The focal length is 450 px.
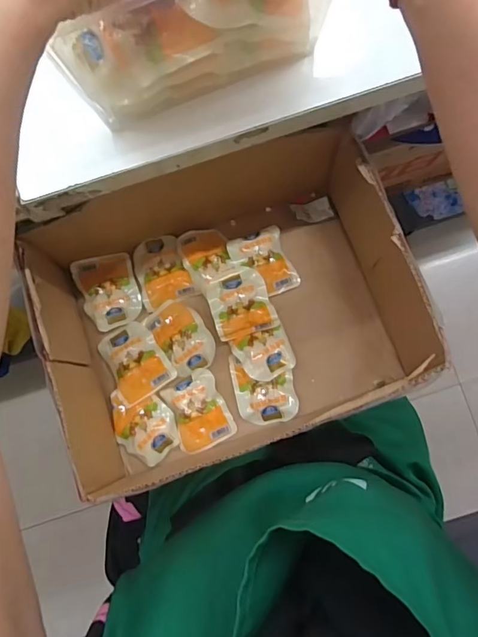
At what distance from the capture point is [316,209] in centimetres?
60.2

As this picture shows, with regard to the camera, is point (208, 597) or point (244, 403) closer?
point (208, 597)

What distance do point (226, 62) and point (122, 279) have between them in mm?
314

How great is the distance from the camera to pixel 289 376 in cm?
53.9

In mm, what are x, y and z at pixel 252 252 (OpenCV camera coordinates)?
(17, -84, 565)

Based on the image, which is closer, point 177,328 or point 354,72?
point 354,72

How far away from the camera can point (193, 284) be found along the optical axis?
565 millimetres

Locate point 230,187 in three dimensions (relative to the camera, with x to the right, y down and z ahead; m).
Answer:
(-0.010, -0.164, 0.561)

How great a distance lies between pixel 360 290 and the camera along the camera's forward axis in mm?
578

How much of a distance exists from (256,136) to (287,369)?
0.930 ft

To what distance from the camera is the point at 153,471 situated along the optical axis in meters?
0.534

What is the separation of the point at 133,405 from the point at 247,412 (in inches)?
5.47

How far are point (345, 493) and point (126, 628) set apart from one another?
0.138 meters

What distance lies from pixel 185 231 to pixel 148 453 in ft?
0.922

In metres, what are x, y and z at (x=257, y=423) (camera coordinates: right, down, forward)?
(0.023, 0.127, 0.542)

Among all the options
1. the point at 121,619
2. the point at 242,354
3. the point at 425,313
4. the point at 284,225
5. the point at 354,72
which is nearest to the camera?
the point at 121,619

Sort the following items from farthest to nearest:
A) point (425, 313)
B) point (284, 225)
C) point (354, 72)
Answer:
1. point (284, 225)
2. point (425, 313)
3. point (354, 72)

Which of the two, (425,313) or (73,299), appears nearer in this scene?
(425,313)

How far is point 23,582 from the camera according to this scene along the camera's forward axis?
0.228m

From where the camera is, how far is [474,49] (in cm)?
17.8

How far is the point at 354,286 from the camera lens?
0.580m

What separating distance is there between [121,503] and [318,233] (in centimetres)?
43.0

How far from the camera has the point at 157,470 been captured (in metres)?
0.535
